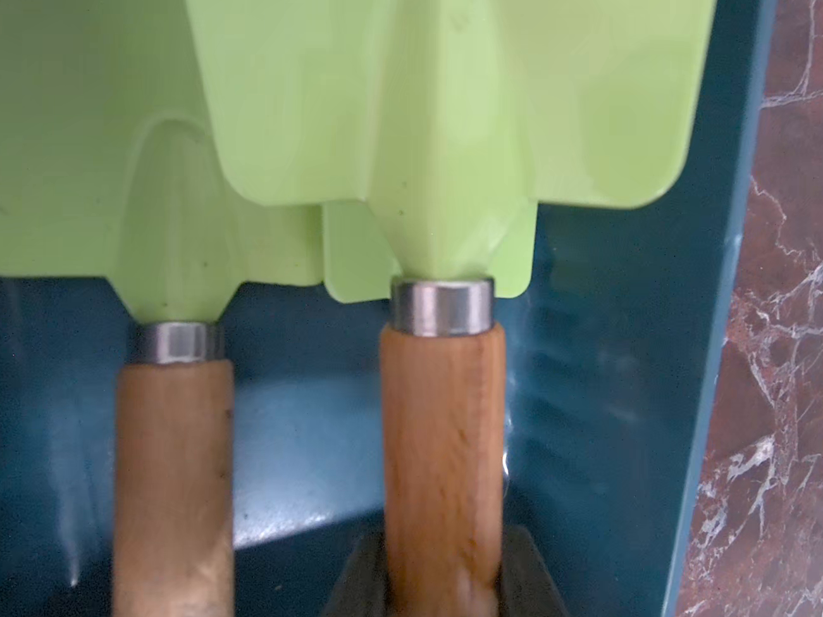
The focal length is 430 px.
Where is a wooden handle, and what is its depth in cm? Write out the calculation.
Pixel: (432, 545)
Opposite edges: (385, 508), (501, 508)
Apparent span = 501 - 385 = 116 px
Real span ≈ 1.9 cm
Depth = focal length × real span / apparent span = 430 × 1.9 / 116 = 7.0 cm
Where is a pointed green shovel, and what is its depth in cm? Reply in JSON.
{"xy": [78, 163], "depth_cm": 8.4}
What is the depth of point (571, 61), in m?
0.063
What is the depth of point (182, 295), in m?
0.095
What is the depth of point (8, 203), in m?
0.080
